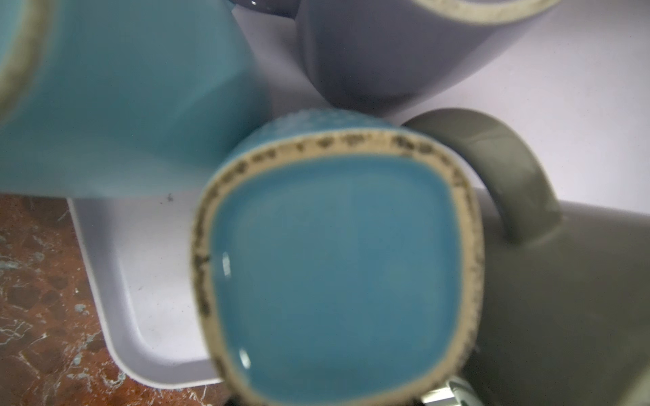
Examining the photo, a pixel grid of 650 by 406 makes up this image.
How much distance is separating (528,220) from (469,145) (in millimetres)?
23

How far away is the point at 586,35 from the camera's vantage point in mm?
138

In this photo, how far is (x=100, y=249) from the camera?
13.1 centimetres

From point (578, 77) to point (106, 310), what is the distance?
314mm

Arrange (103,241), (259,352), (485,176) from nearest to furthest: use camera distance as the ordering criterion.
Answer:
(259,352) < (485,176) < (103,241)

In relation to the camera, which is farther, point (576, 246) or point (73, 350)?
point (73, 350)

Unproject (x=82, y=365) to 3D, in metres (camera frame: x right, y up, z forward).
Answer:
(-0.160, -0.101, 0.150)

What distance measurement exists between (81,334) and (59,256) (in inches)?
1.96

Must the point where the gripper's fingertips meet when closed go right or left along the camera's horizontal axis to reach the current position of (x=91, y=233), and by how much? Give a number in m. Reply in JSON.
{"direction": "left", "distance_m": 0.129}

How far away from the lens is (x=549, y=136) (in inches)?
5.77

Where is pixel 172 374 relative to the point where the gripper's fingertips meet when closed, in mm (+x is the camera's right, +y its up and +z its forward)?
(-98, -54, 54)

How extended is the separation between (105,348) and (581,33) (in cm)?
35.2

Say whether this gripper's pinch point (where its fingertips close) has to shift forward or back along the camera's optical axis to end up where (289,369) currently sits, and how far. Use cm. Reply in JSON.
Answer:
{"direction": "back", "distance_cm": 5.3}

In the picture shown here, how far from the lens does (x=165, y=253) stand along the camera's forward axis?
14.0 centimetres

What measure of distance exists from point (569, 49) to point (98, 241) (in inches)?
11.77

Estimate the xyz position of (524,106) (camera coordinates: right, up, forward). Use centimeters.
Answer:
(12.6, 5.6, 14.2)

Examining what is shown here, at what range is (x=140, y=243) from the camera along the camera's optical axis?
0.137 m

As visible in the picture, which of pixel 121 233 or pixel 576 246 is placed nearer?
pixel 576 246

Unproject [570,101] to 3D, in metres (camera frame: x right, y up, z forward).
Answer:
(0.156, 0.060, 0.144)

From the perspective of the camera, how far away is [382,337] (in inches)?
1.65

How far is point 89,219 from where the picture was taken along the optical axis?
4.99 inches

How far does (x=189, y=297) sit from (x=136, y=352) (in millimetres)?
45

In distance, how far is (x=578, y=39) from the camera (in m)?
0.138

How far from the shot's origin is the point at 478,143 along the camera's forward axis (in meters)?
0.062

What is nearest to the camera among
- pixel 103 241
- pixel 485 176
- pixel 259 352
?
pixel 259 352

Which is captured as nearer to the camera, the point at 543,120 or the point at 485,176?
the point at 485,176

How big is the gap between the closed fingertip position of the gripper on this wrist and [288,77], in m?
0.124
